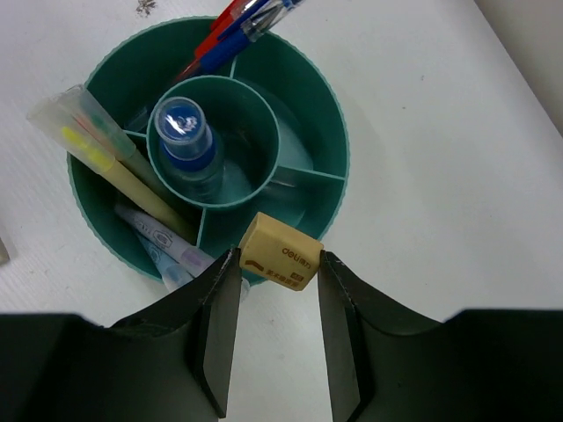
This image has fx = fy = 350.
the blue cap at (180, 123) grasp width ... 0.019 meters.
the blue cap at (180, 123) length estimate ... 0.029 meters.
the small yellow eraser at (278, 252) to the blue cap at (180, 123) dist ... 0.065 meters.
the blue cap at (180, 123) depth estimate ... 0.139 meters.
